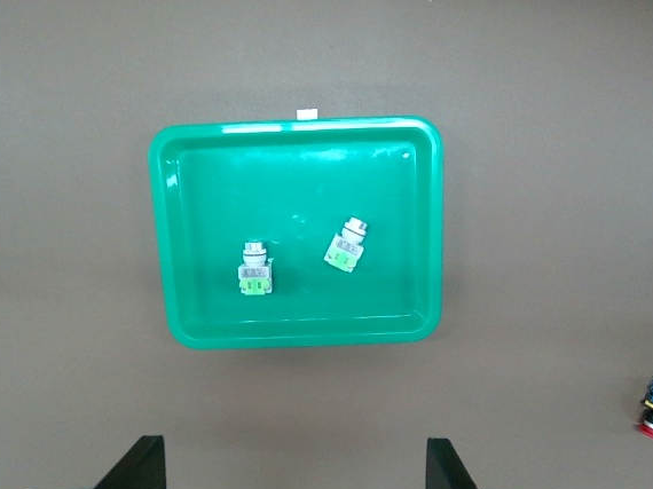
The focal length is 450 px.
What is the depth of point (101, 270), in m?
0.555
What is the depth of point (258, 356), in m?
0.580
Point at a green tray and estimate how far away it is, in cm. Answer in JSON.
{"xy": [282, 183], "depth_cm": 53.1}
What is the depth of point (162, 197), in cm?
50.6
